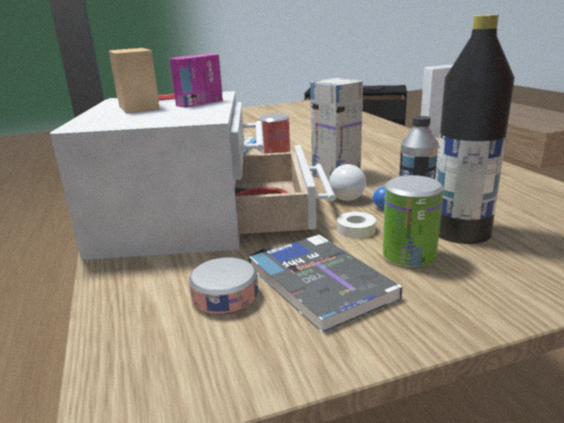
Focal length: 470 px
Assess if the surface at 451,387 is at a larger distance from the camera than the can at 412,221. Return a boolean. true
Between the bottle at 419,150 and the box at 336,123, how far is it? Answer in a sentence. In the real scene, the box at 336,123 and the bottle at 419,150 are separated by 177 millimetres, point to point.
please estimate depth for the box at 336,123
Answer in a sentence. The photo places the box at 336,123 at a depth of 901 millimetres.
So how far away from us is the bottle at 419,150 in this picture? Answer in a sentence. Measured from the camera, the bottle at 419,150 is 799 millimetres away.
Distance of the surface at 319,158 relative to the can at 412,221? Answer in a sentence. The distance separating the can at 412,221 and the surface at 319,158 is roughly 395 millimetres.
